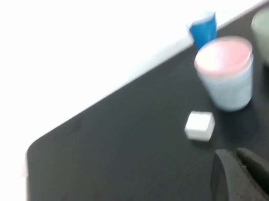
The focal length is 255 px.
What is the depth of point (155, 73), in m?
0.62
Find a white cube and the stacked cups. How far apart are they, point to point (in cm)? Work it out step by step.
White cube: at (198, 124), depth: about 40.6 cm
Stacked cups: at (227, 75), depth: about 36.7 cm
Offset across the image: about 8.1 cm
Depth offset = 40.6 - 36.7 = 3.9 cm
Total distance = sqrt(offset across the image^2 + depth offset^2) = sqrt(8.1^2 + 3.9^2) = 9.0 cm
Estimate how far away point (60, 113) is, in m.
0.59
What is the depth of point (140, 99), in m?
0.56
